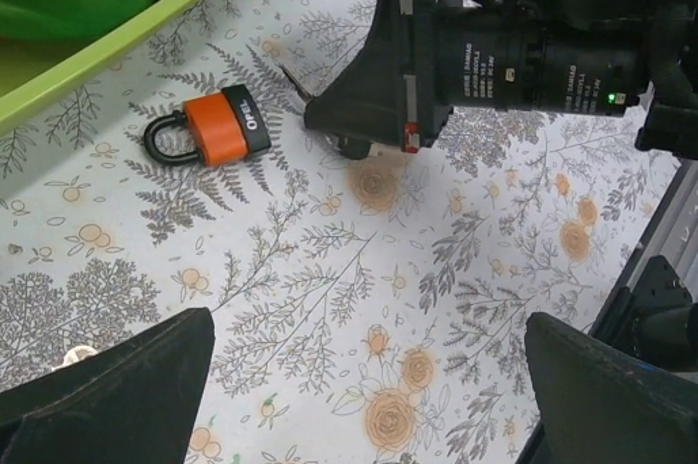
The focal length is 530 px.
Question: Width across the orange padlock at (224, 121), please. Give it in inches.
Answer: About 1.6 in across.

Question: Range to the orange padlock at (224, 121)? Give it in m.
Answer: Somewhere near 0.328 m.

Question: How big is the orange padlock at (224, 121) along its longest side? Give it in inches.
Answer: Estimated 2.8 in.

